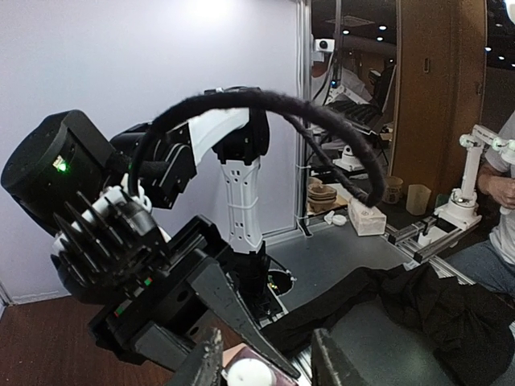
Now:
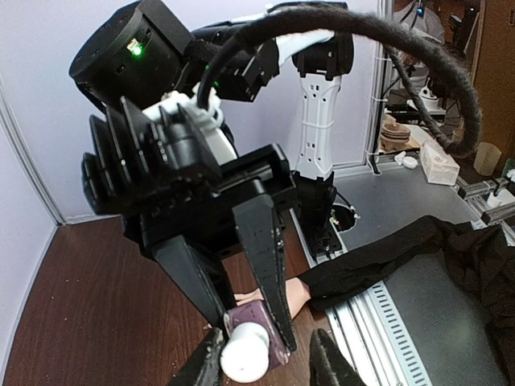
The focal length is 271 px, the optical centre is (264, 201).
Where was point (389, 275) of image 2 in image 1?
[331, 327]
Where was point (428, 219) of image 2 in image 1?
[361, 271]
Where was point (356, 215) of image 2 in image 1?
[292, 278]
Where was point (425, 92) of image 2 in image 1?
[347, 149]
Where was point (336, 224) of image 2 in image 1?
[275, 289]
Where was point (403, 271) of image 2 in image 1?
[344, 321]
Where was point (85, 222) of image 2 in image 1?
[32, 302]
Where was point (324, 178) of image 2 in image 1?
[256, 251]
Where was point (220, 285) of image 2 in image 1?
moved
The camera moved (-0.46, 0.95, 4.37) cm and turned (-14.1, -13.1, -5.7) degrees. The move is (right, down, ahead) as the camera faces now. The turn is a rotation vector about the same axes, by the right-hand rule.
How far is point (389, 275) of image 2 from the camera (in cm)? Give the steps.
Match in image 1: (331, 327)
Lens distortion: too large to triangulate
Depth ≈ 48.7 cm
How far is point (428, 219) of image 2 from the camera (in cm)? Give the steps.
Match in image 1: (361, 271)
Lens distortion: too large to triangulate
Depth ≈ 50.5 cm
